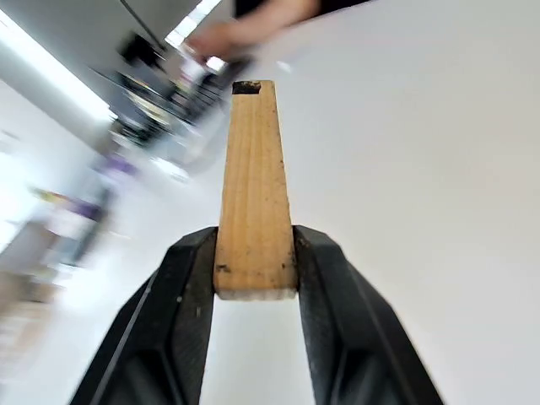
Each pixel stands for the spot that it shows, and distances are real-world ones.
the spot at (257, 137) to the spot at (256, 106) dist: 28 mm.
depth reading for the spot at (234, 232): 95 mm.
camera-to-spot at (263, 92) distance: 158 mm.
